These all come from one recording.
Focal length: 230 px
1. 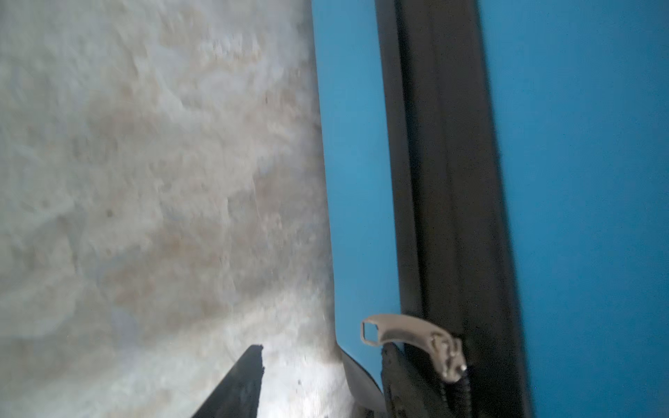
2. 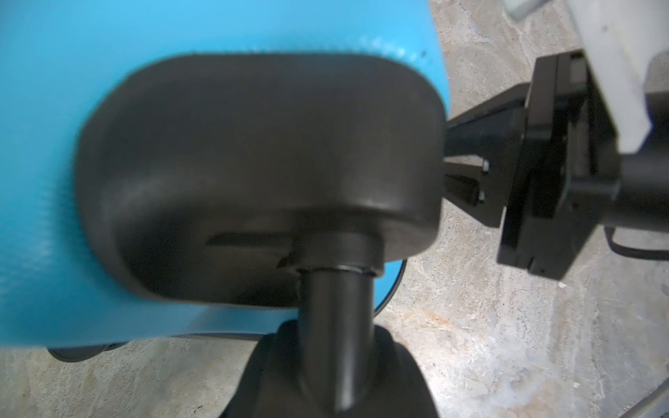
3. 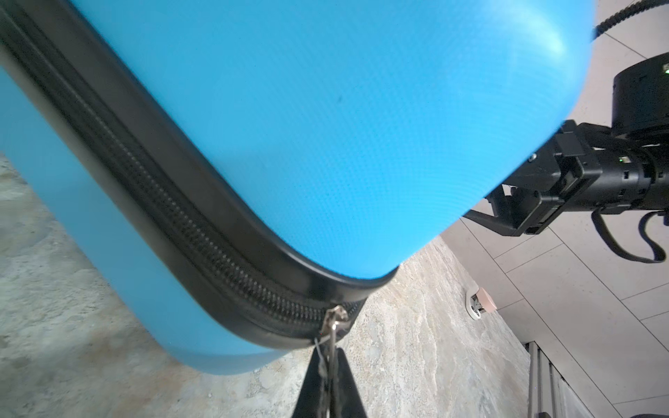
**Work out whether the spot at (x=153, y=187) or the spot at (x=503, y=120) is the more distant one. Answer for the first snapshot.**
the spot at (x=153, y=187)

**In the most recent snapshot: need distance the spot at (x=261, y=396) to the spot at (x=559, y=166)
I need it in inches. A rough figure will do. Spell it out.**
twelve inches

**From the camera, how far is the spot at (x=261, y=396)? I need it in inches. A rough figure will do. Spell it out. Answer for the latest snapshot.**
six inches

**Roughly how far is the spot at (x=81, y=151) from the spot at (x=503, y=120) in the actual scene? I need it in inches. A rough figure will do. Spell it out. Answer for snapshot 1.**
seven inches

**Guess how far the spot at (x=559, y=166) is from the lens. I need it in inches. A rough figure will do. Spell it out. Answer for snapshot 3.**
nine inches

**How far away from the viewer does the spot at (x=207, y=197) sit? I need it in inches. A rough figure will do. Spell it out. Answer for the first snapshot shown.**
six inches

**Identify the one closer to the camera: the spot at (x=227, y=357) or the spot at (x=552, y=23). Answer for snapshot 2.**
the spot at (x=227, y=357)

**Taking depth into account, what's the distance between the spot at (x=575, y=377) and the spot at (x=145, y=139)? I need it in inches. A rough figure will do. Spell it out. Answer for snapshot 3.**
thirty-two inches

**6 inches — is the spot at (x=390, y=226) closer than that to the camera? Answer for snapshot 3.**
yes

